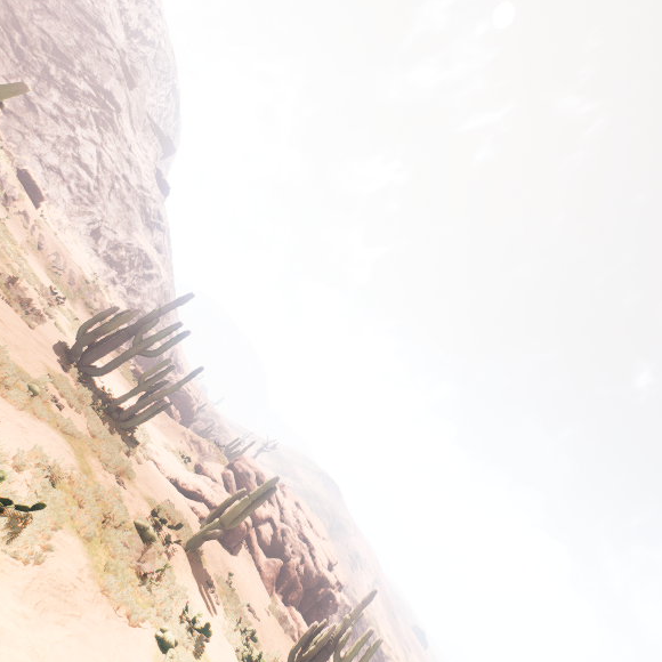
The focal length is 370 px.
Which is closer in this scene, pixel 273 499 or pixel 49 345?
pixel 49 345

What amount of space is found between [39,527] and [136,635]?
2413 mm

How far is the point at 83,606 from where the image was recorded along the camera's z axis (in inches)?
207

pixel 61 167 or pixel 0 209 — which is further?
pixel 61 167

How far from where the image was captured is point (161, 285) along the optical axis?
5056cm

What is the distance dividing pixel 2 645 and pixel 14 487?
8.99ft

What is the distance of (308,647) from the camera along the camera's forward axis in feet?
36.4

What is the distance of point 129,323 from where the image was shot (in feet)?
137

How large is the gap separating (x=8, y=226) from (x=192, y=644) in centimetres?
2359

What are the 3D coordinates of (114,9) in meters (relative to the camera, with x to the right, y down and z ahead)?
(-32.90, -48.74, 56.88)

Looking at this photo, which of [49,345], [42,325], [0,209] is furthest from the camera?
[0,209]

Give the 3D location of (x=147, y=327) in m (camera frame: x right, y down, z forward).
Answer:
(-8.16, -0.15, 16.43)

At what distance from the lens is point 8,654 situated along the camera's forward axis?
3.69 metres

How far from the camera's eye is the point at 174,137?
80508mm

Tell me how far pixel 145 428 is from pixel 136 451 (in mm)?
5479

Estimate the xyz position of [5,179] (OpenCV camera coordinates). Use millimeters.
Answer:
(-18888, -8728, 21681)

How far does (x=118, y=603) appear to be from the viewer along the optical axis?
20.1 ft

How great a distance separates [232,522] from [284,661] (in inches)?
239

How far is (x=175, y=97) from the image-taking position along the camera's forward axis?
75.9 m

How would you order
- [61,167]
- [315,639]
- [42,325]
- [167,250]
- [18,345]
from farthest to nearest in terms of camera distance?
[167,250] → [61,167] → [42,325] → [315,639] → [18,345]

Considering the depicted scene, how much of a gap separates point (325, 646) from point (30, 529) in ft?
34.5

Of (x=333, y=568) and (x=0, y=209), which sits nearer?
(x=0, y=209)

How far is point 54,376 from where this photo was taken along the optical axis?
11.1m
